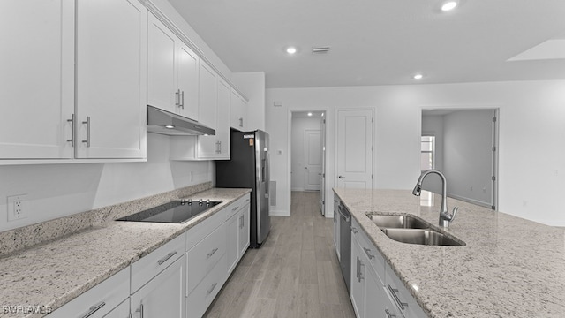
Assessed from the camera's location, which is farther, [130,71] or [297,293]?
[297,293]

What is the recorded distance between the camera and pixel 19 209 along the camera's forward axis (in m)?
1.18

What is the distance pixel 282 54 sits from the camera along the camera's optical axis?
138 inches

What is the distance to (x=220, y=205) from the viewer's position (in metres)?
2.25

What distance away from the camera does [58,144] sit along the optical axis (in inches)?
41.5

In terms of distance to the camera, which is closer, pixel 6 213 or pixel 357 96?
pixel 6 213

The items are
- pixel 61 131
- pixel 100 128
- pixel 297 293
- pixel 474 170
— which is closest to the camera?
pixel 61 131

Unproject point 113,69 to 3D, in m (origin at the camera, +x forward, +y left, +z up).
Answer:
(1.35, 0.96, 0.51)

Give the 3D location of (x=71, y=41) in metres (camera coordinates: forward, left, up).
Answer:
(1.10, 0.98, 0.55)

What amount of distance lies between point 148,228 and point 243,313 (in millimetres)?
1117

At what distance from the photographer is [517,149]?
15.5ft

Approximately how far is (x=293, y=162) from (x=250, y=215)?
5814 mm

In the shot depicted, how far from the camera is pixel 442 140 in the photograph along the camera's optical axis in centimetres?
802

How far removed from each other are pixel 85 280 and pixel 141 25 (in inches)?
60.8

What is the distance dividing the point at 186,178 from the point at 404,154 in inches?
169

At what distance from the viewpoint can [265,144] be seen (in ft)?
12.1

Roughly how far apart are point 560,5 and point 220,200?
391 centimetres

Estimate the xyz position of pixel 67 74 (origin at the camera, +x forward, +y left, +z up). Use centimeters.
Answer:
(109, 98, 38)

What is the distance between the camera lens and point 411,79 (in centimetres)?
457

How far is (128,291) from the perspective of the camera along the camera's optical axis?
3.56ft

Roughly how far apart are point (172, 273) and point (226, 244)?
0.96 meters

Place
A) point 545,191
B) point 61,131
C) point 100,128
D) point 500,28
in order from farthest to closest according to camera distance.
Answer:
1. point 545,191
2. point 500,28
3. point 100,128
4. point 61,131

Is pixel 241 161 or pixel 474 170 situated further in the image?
pixel 474 170
